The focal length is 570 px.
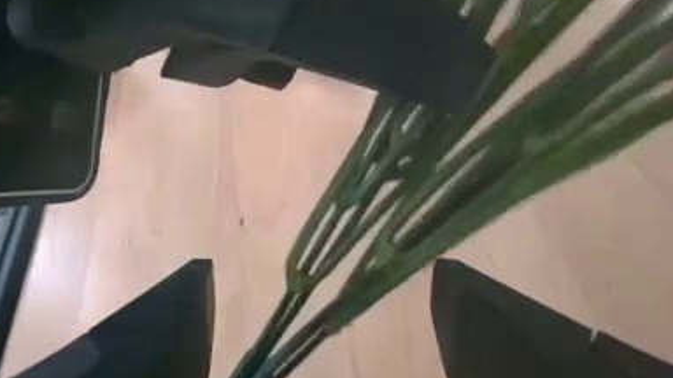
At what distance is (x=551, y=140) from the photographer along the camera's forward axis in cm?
12.2

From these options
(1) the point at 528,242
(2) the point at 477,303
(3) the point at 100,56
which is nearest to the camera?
(2) the point at 477,303

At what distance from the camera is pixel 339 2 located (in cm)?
9.6

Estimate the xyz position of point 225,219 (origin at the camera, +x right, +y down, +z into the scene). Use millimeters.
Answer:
(-61, 17, 307)

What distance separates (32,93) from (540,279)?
0.19 meters

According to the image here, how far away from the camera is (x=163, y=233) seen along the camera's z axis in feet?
1.03

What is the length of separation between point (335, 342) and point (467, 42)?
0.17m

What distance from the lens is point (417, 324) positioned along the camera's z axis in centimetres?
23.5

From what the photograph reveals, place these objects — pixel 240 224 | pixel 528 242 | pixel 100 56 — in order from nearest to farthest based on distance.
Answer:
pixel 100 56
pixel 528 242
pixel 240 224

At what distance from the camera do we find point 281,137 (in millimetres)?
338

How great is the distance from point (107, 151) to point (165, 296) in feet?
1.10

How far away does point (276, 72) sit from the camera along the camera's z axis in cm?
18.2

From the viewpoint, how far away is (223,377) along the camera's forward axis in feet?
0.80

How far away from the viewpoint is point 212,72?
14.6cm

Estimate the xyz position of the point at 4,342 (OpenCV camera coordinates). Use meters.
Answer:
(-0.180, 0.083, 0.292)

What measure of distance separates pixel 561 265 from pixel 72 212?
0.927 ft

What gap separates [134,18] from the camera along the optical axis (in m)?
0.10

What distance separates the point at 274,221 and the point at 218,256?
34mm

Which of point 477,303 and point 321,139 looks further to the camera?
point 321,139

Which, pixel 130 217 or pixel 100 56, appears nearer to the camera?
pixel 100 56

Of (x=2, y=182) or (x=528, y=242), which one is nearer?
(x=2, y=182)

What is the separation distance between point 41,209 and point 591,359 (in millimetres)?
370

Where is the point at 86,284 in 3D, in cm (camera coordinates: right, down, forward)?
(-13.9, 5.3, 30.4)
